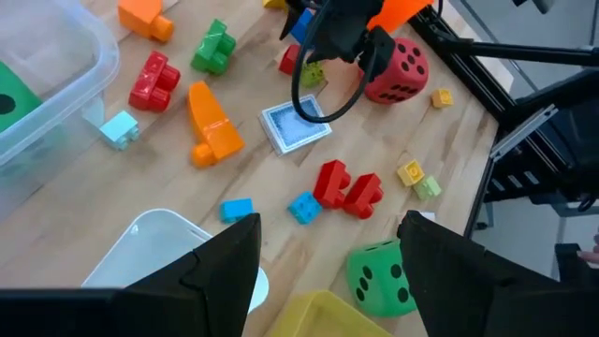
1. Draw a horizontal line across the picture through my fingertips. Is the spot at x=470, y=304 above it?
No.
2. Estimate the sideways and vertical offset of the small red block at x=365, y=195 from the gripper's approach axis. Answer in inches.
Right: 3.1 in / down: 4.9 in.
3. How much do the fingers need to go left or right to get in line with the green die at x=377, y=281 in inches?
Right: 3.1 in.
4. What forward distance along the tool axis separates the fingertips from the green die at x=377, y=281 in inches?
Approximately 7.9 in.
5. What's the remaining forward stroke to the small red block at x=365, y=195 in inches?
Approximately 11.7 in.
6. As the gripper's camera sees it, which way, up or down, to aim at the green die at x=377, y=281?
Down.
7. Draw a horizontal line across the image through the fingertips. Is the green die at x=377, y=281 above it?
No.
